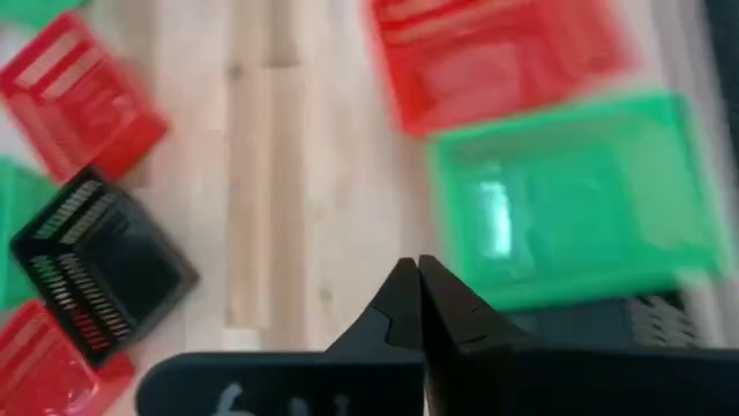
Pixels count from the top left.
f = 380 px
Depth of pixel x=695, y=398 from the viewer, in cm? Number only.
3.6
So how far away from us is pixel x=438, y=216 in this picture, in cm? Number only.
33.7
whats closer to the camera pixel x=569, y=165 or pixel x=101, y=342
pixel x=569, y=165
Estimate how far from the lens pixel x=322, y=324 is. Measure in cm. Number only.
33.9
What is the direct line distance between pixel x=111, y=390 and pixel x=101, y=342, in cm? Number only.
4.6
Distance of pixel x=411, y=164 from the lens, in cm? Number only.
34.9
